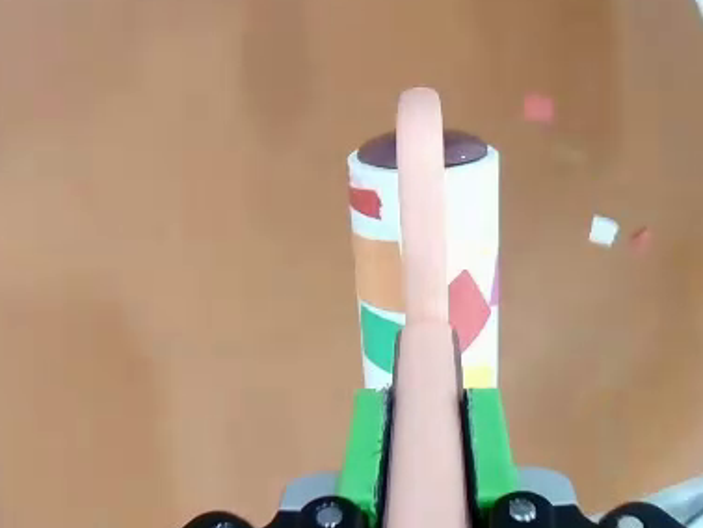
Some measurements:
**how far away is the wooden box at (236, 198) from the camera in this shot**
I can't spot any wooden box.

**The roller at (424, 242) is less than 80 mm from camera, true?**
no

**Distance from camera: which is greater, the spot at pixel (547, 131) or the spot at pixel (278, 67)?**
The spot at pixel (547, 131) is the more distant one.

**In this picture, how far from the camera is the spot at pixel (25, 380)?**
About 416 mm from the camera.

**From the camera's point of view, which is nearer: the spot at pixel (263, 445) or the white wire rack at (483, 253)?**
I can't find the white wire rack in this picture.

